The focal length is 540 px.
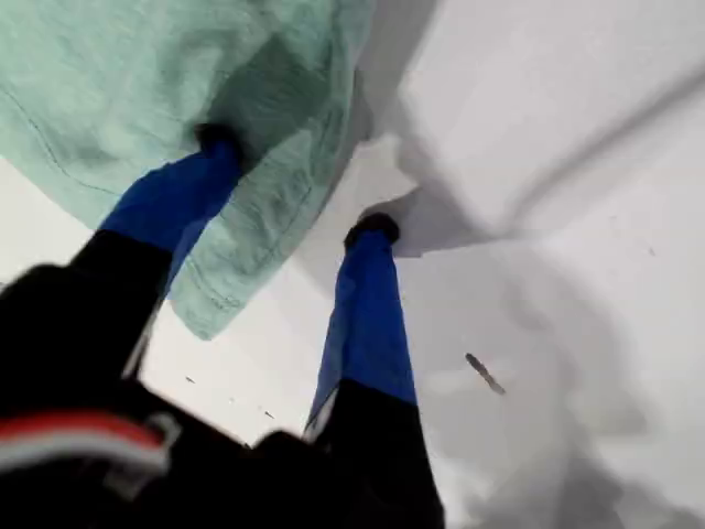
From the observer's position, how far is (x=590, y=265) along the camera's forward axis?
0.13m

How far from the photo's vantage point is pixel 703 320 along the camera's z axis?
0.13 metres

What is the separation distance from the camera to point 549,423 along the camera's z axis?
0.562 ft

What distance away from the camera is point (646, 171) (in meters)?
0.12

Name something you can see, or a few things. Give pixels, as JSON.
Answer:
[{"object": "tshirt", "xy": [111, 89]}]

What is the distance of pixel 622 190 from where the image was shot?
12.1 cm

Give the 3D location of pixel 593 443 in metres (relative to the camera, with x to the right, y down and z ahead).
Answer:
(0.076, 0.056, 0.170)

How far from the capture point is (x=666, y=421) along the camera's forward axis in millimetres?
156

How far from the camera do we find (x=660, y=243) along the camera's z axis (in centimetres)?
12.5

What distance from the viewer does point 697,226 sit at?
0.395ft

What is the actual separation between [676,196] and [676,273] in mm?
21

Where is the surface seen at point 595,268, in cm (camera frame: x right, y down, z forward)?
(6.1, 0.1, 13.4)
